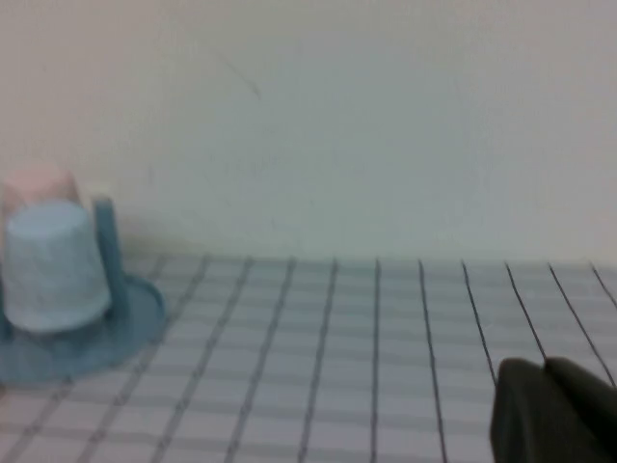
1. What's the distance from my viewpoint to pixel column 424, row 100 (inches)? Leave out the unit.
20.6
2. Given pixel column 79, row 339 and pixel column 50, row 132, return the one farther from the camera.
pixel column 50, row 132
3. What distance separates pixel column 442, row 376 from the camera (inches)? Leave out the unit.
17.9
